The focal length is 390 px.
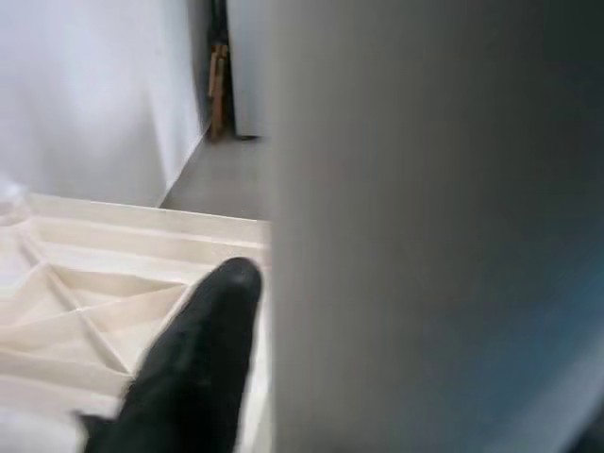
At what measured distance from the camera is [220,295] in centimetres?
8.3

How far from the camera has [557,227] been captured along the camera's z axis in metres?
0.05

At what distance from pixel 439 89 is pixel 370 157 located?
11 mm

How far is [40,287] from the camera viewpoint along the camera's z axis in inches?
16.33

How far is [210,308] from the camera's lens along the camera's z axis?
8.0cm

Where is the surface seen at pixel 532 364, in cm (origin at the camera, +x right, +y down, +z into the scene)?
(3.3, 2.0, 5.5)

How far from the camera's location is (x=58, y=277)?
1.393 ft

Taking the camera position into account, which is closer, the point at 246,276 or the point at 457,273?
the point at 457,273

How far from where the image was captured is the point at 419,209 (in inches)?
1.91

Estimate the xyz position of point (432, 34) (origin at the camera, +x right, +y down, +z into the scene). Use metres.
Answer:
(0.013, -0.020, 0.040)

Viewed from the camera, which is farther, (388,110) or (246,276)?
(246,276)

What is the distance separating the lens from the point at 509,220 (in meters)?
0.05

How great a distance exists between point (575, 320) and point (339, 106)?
0.138ft

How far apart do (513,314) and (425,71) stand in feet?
0.11

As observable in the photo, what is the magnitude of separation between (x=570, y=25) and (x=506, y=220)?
0.02m

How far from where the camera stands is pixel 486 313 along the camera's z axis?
5.2 centimetres

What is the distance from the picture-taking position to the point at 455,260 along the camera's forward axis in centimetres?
5.0

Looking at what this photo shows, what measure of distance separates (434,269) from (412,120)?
0.02 metres

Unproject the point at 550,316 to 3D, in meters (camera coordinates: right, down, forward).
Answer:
(0.033, 0.012, 0.051)

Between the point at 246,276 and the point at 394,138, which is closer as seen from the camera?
the point at 394,138
